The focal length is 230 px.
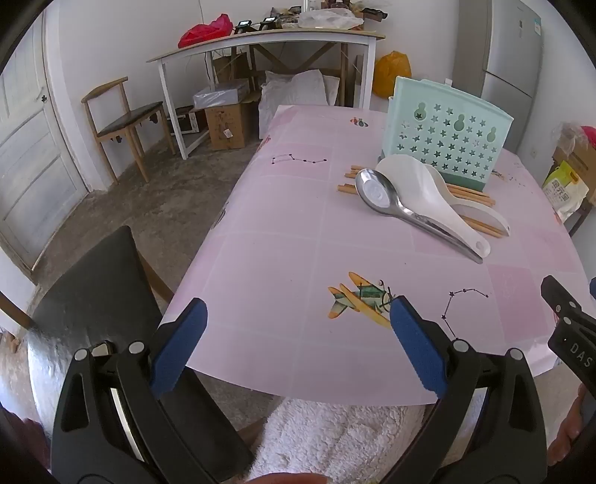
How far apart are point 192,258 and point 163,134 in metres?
1.448

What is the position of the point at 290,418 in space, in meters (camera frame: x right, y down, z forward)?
(-0.008, 0.155, 0.151)

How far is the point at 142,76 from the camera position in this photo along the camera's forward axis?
109.1 centimetres

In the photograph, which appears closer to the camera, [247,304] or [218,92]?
[247,304]

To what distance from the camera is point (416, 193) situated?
238 millimetres

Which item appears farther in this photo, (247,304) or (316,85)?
(316,85)

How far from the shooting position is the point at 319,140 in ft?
1.249

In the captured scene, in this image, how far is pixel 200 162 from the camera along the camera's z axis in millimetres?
1259

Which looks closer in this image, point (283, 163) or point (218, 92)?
point (283, 163)

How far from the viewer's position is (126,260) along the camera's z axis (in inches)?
10.63

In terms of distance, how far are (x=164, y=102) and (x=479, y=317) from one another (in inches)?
85.34

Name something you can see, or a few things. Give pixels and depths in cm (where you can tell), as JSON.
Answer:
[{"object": "steel spoon", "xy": [391, 203], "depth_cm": 24.8}, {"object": "chopsticks", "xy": [480, 223], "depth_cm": 23.8}, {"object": "cluttered side table", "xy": [268, 41], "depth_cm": 71.3}, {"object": "dark chair", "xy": [93, 298]}, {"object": "holder", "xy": [447, 130], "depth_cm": 22.8}]

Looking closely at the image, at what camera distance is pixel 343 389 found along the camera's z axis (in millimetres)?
136

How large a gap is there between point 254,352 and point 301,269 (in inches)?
3.38

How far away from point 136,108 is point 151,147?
1.249 ft

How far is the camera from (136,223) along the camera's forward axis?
0.924 m

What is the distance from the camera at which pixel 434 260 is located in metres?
0.209

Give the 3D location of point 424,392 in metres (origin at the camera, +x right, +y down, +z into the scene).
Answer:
(0.097, 0.120, 0.127)
